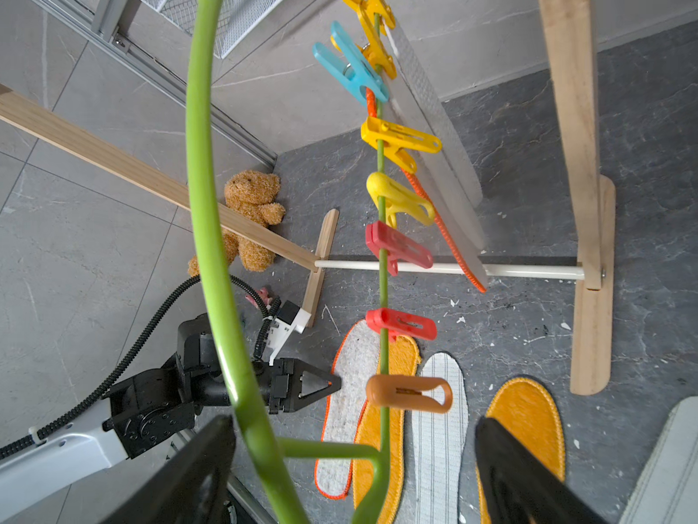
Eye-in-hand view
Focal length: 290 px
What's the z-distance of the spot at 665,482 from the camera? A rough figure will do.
23 centimeters.
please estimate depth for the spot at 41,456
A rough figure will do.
31 centimeters.
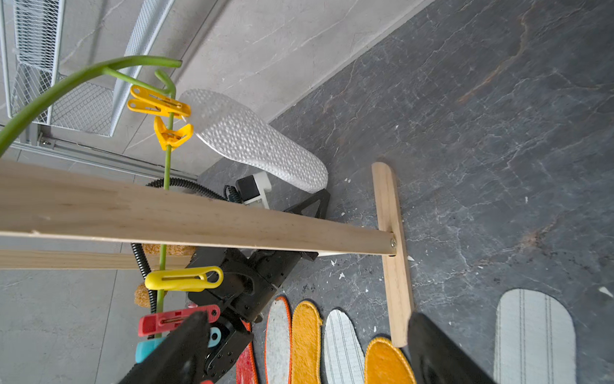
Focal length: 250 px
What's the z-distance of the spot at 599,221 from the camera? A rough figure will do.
21 centimeters.
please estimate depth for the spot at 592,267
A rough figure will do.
21 centimeters.
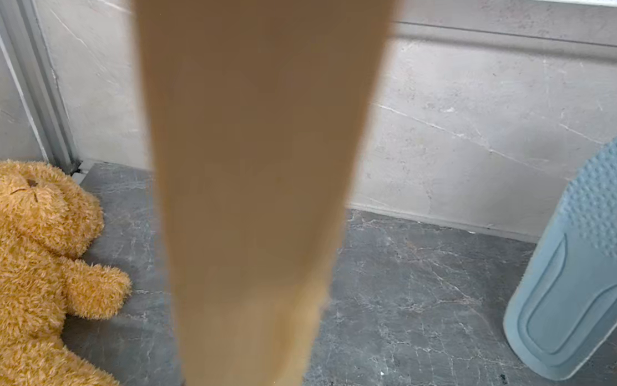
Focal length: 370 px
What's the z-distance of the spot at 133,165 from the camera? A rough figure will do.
52 centimeters.
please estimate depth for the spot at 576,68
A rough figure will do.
42 centimeters.
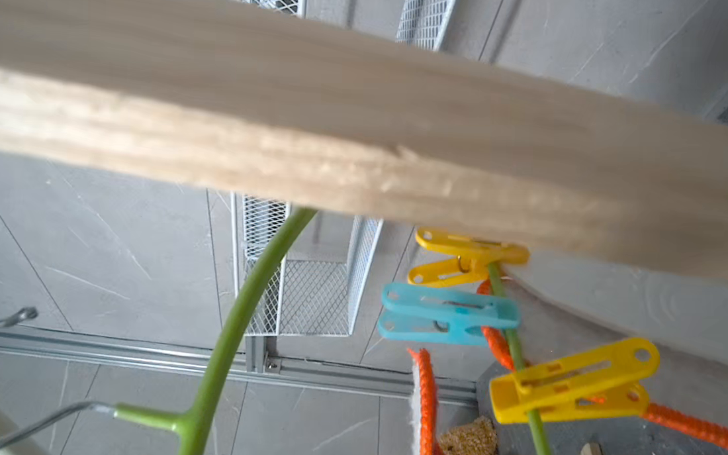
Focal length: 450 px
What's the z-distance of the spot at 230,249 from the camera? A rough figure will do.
62 centimeters.
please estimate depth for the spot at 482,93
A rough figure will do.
6 centimeters.
